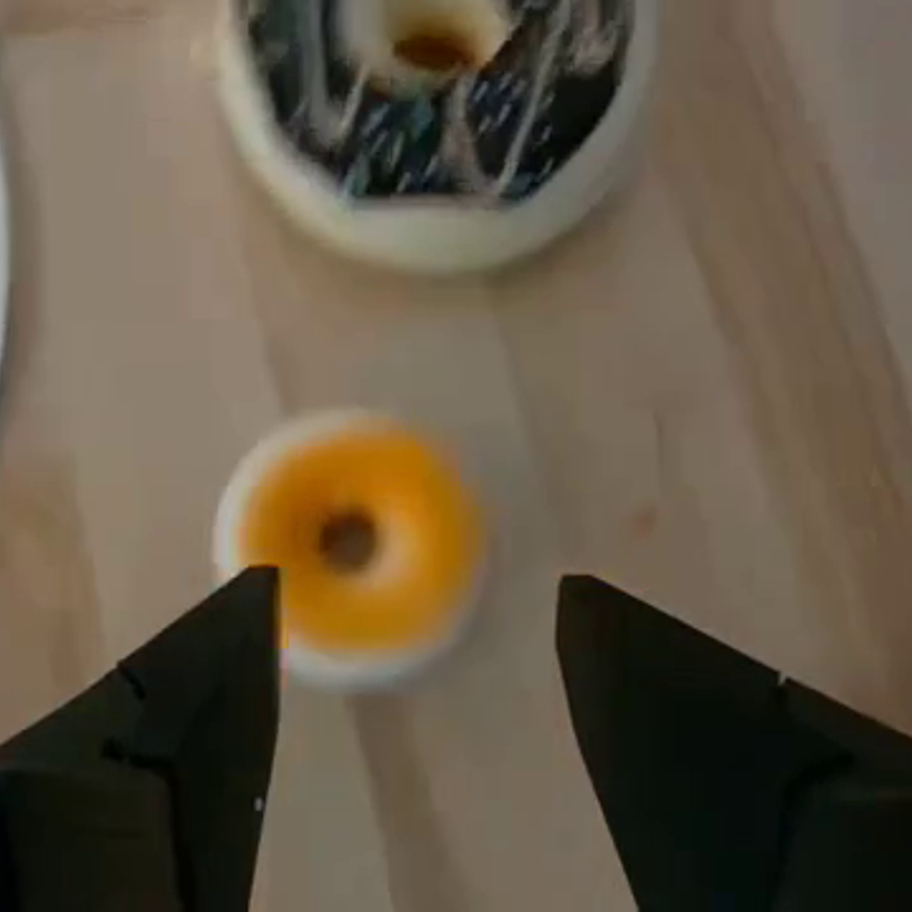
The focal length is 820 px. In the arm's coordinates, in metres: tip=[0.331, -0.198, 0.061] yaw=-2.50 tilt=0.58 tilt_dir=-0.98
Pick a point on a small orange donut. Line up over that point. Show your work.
Small orange donut: pixel (350, 545)
Going straight down, the gripper lands at: (408, 618)
Gap right in the image ≈ -0.009 m
Gap up in the image ≈ 0.013 m
Image right, in the arm's axes = (cos(yaw), sin(yaw)) = (cos(-2.50), sin(-2.50)) = (-0.801, -0.598)
Image up, in the arm's axes = (-sin(yaw), cos(yaw)) = (0.598, -0.801)
Move = gap right × image right + gap up × image up = -0.009 × (-0.801, -0.598) + 0.013 × (0.598, -0.801) = (0.015, -0.005) m
New position = tip + move = (0.331, -0.198) + (0.015, -0.005) = (0.346, -0.203) m
Distance to move = √(0.015² + (-0.005)²) = 0.016 m
Lined up already (within 0.02 m)? 0.016 < 0.02, so yes
